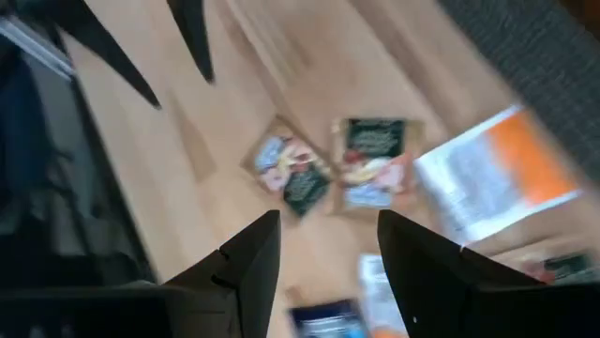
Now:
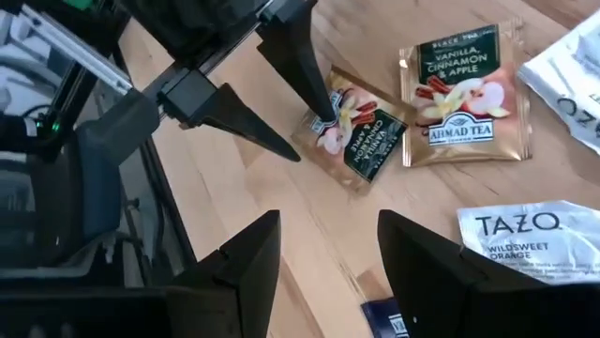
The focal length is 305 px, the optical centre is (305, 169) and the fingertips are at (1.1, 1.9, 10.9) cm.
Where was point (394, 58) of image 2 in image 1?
[329, 123]
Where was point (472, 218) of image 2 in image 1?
[368, 261]
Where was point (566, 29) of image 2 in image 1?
[448, 137]
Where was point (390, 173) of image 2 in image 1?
[317, 215]
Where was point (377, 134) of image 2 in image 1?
[309, 182]
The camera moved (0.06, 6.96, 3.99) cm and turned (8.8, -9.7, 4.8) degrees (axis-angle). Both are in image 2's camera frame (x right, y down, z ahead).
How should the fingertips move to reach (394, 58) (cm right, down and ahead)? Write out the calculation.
Same point in image 1: (329, 123)
Lens distortion: small
With the camera's turn undone = (329, 123) rotated by (-8.8, 9.7, -4.8) degrees = (380, 166)
Disparity in y = 166 - 58 = 108 px
Pixels from centre = 166 - 169 = -3 px
Depth = (focal length · move down - pixels from centre · move ahead) / disparity = (305 · 6.96 - (-3) · 3.99) / 108 = (2122.8 - (-11.97)) / 108 = 2134.77 / 108 = 19.8 cm
Right of the camera = (x - centre x) · depth / focal length = (394 - 305) · 19.8 / 305 = 5.8 cm
Down from the camera = (y - centre y) · depth / focal length = (58 - 169) · 19.8 / 305 = -7.2 cm
Offset = (right, down, depth) - fingertips = (5.8, -7.2, 19.8) - (1.1, 1.9, 10.9) = (4.7, -9.1, 8.9) cm
Between the fingers? no
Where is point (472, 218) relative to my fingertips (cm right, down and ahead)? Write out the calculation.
Same point in image 1: (368, 261)
Lens distortion: small
With the camera's turn undone = (368, 261) rotated by (-8.8, 9.7, -4.8) degrees = (441, 313)
Disparity in y = 313 - 218 = 95 px
Pixels from centre = 313 - 169 = 144 px
Depth = (focal length · move down - pixels from centre · move ahead) / disparity = (305 · 6.96 - 144 · 3.99) / 95 = (2122.8 - 574.56) / 95 = 1548.24 / 95 = 16.3 cm
Right of the camera = (x - centre x) · depth / focal length = (472 - 305) · 16.3 / 305 = 8.9 cm
Down from the camera = (y - centre y) · depth / focal length = (218 - 169) · 16.3 / 305 = 2.6 cm
Offset = (right, down, depth) - fingertips = (8.9, 2.6, 16.3) - (1.1, 1.9, 10.9) = (7.8, 0.7, 5.4) cm
Between the fingers? no
